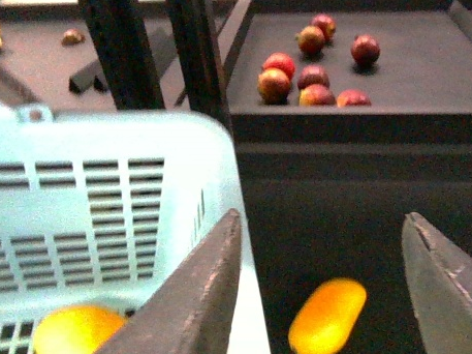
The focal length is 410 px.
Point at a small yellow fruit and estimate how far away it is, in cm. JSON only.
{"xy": [323, 324], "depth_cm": 48.6}
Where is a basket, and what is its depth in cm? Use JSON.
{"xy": [83, 208], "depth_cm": 32.0}
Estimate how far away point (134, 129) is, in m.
0.287
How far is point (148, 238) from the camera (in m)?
0.354
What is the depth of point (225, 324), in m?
0.084
